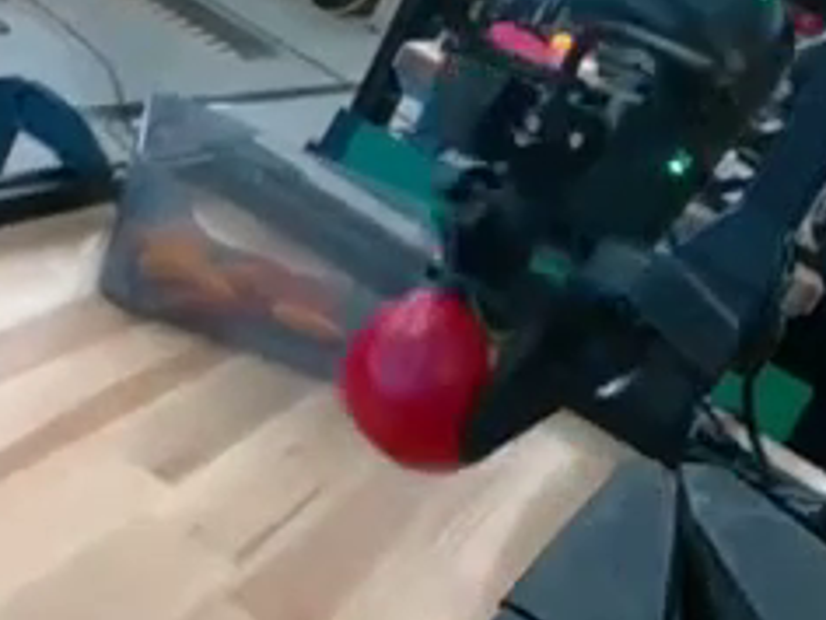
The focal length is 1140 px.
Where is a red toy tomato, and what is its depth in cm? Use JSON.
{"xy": [418, 355], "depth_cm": 42.9}
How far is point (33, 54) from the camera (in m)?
3.371
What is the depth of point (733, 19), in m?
0.385
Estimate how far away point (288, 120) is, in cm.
411.4
